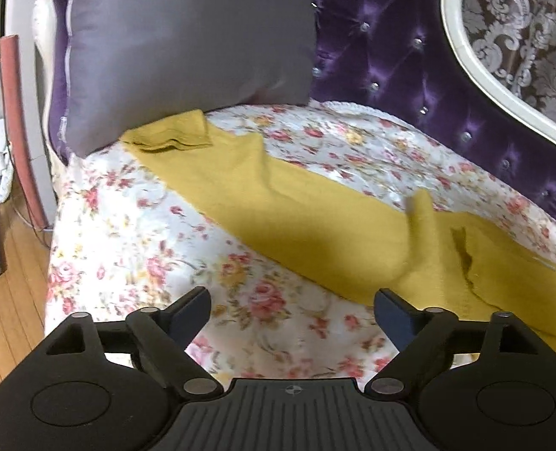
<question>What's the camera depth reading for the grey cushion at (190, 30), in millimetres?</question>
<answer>255</answer>
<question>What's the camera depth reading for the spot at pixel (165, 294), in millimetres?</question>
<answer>210</answer>
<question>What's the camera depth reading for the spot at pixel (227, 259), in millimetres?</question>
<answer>215</answer>
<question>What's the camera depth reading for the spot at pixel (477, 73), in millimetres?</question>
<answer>438</answer>
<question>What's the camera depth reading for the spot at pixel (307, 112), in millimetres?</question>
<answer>393</answer>
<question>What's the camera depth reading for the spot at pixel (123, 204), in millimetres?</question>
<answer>237</answer>
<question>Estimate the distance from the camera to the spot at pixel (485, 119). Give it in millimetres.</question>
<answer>445</answer>
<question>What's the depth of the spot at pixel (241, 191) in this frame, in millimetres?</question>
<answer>253</answer>
